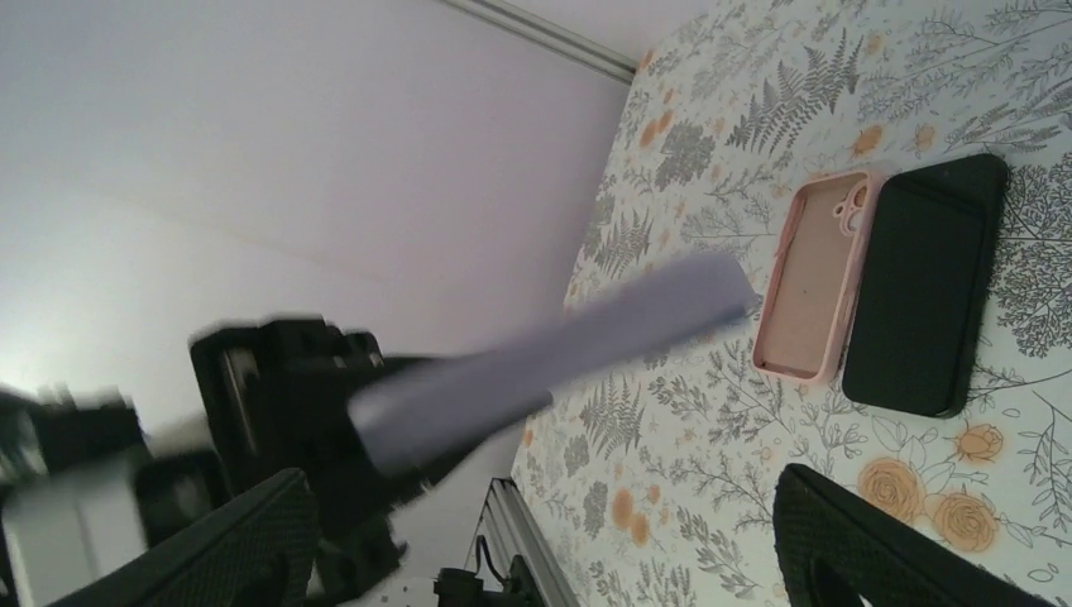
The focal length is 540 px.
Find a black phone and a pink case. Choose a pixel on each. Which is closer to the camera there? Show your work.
Black phone: pixel (928, 259), depth ≈ 30.9 cm
Pink case: pixel (809, 300), depth ≈ 39.0 cm
Compare the depths: 30.9 < 39.0
Closer: black phone
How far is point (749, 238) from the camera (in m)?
0.482
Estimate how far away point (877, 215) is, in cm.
34.8
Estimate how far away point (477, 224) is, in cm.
87.7
